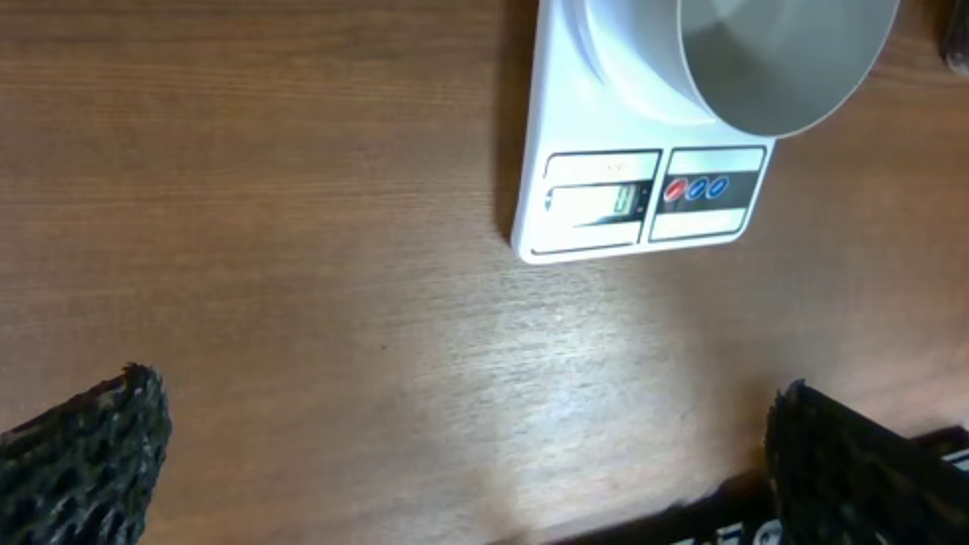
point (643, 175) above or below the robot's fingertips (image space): Above.
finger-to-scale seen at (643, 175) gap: 25.4 cm.
